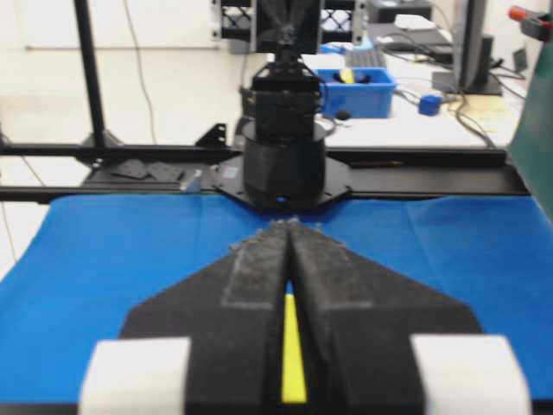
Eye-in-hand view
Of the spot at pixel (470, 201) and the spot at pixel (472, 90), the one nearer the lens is the spot at pixel (470, 201).
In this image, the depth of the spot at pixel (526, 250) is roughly 27.3 inches.
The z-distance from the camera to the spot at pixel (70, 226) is 28.5 inches.
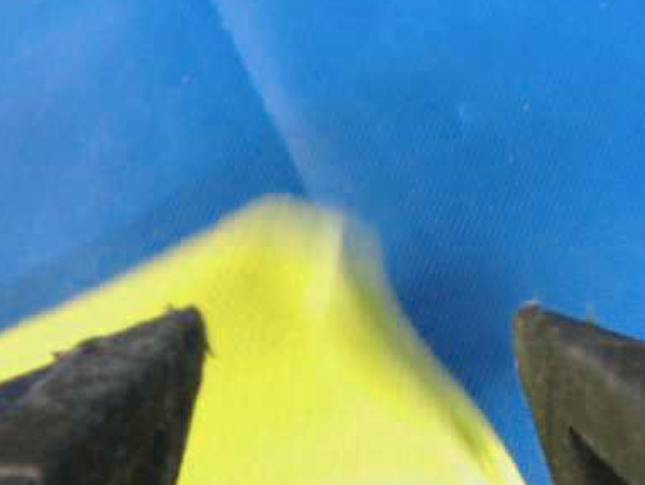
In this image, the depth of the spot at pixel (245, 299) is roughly 10.1 inches.
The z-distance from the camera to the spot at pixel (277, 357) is 10.0 inches.
